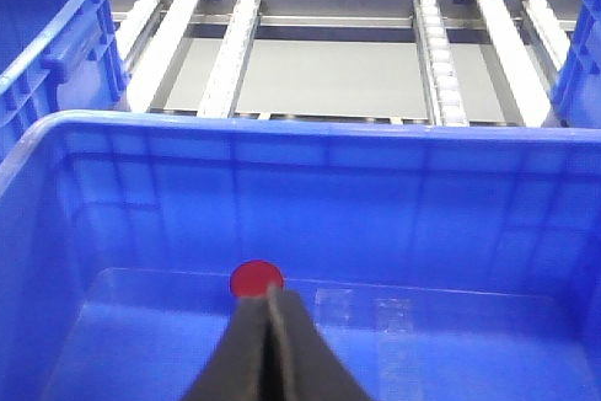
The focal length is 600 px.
Q1. Would the gripper still be short of the blue crate at (472, 265) after advancing 10 cm in the direction it points? (yes/no)
A1. yes

Q2. does the gripper need to shift right to line up with the blue crate at (472, 265)
(yes/no)
A2. yes

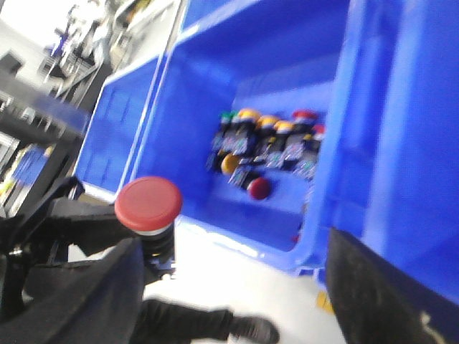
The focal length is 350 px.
Q3. does the gripper need to shift right to line up with the red button at (148, 203)
(yes/no)
A3. no

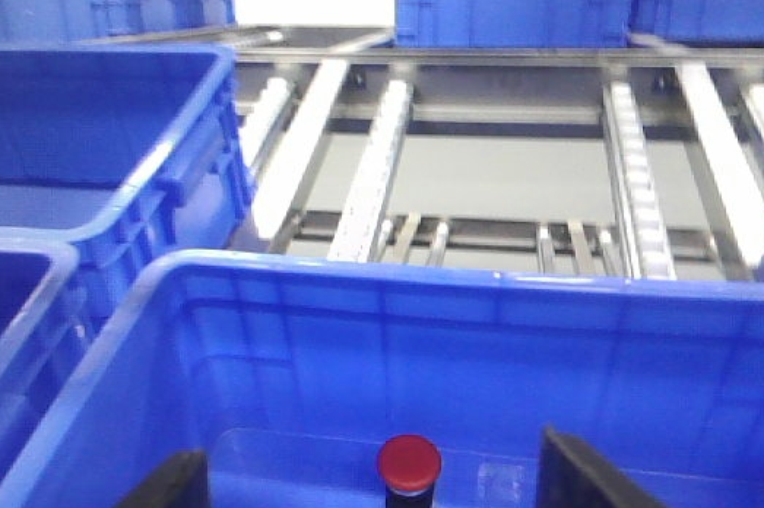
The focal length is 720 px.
Q4. does the gripper need to shift right to line up with the red button
(yes/no)
A4. yes

